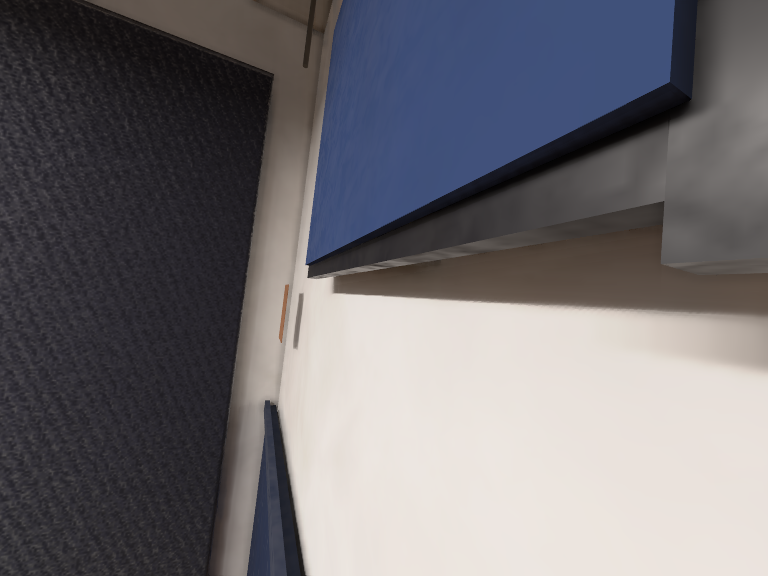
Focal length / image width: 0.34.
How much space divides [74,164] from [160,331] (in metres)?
0.814

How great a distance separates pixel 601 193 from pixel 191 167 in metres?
1.785

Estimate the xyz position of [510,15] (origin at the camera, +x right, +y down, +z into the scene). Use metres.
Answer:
(0.064, -0.138, 0.145)

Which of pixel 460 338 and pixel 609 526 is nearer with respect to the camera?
pixel 609 526

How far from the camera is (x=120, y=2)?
1.407 metres

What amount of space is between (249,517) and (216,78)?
2.390m

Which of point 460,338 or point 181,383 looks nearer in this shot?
point 460,338

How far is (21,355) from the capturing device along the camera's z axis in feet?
3.932

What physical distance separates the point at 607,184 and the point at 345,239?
12.47 inches

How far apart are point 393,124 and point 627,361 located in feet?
0.859

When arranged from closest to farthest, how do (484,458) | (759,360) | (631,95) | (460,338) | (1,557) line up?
(631,95) < (759,360) < (484,458) < (460,338) < (1,557)

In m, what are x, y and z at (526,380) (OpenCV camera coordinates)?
(0.103, 0.067, 0.208)

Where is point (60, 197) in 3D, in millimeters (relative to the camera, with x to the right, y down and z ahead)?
(-1403, -392, 1247)

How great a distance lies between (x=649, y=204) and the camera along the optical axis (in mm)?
94

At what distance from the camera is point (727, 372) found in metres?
0.121

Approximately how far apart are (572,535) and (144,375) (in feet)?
5.728

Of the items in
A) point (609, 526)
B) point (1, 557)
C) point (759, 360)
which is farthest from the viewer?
point (1, 557)

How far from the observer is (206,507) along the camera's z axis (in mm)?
1462

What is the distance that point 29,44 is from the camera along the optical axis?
47.61 inches

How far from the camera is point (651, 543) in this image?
13.7 centimetres

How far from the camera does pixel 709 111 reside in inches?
3.27

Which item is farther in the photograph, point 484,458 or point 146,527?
point 146,527

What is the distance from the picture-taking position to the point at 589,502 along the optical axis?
163 mm
